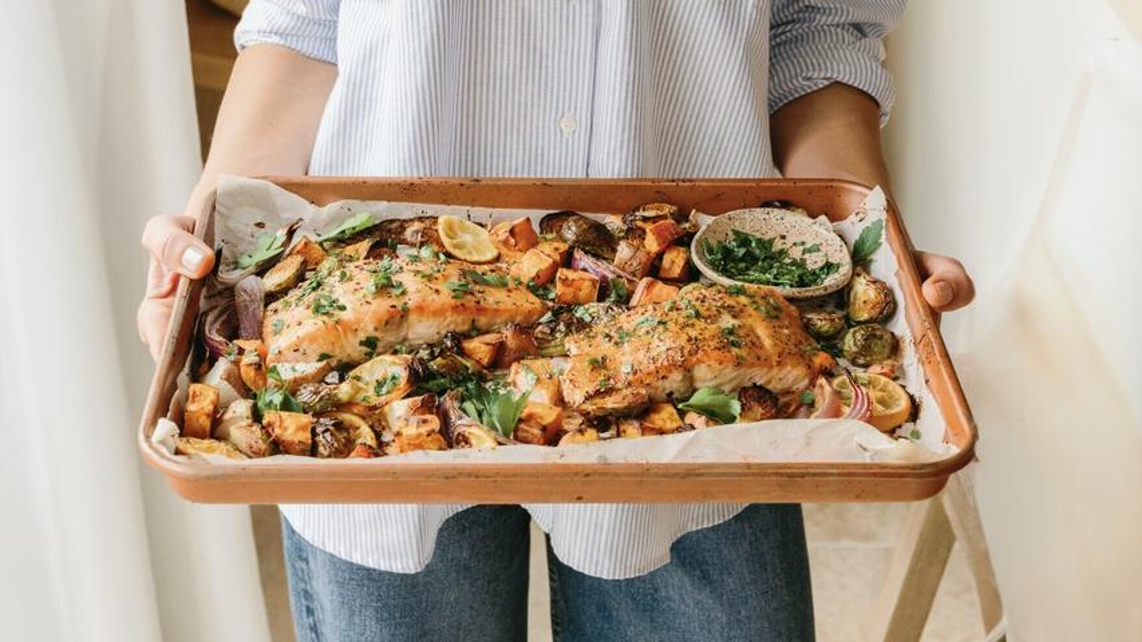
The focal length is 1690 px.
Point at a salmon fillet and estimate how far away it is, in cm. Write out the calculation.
Pixel: (391, 309)
Edge pixels: (263, 325), (538, 298)
Span in pixels = √((538 − 263)² + (325 − 298)²) = 276 px
Physical span ≈ 15.5 cm
Depth = focal length × physical span ÷ span in pixels = 1690 × 15.5 ÷ 276 = 94.9 cm
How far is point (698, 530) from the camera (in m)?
1.069
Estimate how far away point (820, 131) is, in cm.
113.0
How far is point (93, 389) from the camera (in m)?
1.197
